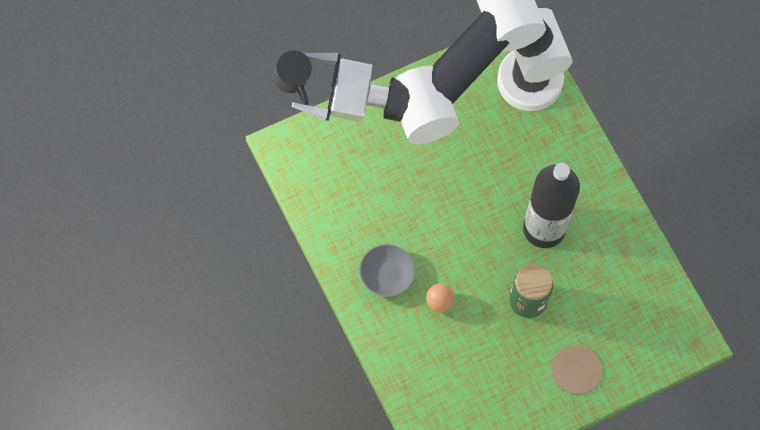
Question: The bowl @ x=386, y=270 — depth?
Options: 14 ft | 25 ft
Answer: 14 ft

Question: Depth of the ball @ x=440, y=297 from the viewer?
Options: 6 ft | 3 ft | 13 ft | 29 ft
Answer: 13 ft

Question: Tell me how far it is between the coaster @ x=576, y=369 and the ball @ x=440, y=297. I need it in feet.
Answer: 1 ft

Question: How far away does the coaster @ x=576, y=369 sit from the point where this was shot?
Options: 13 ft | 7 ft
Answer: 13 ft

